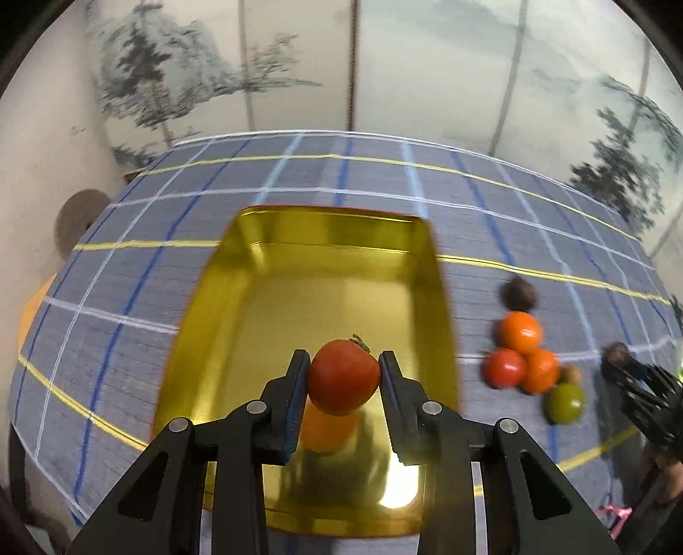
Of the gold tin at column 214, row 308 and the red tomato at column 344, row 377, the one with the larger depth is the gold tin.
The distance of the red tomato at column 344, row 377 from the gold tin at column 214, row 308 is about 0.140 meters.
Between the spot at column 293, row 407 and the spot at column 525, row 155, the lens is nearest to the spot at column 293, row 407.
Looking through the camera, the spot at column 383, row 458 is about 0.149 meters away.
A string stretched from the spot at column 421, row 100 to the spot at column 525, row 155 would measure 0.406 meters.
From the camera's viewpoint, the closer of the spot at column 421, row 100 and the spot at column 526, row 422 is the spot at column 526, row 422.
The camera is separated from the spot at column 517, row 405 by 0.165 meters.
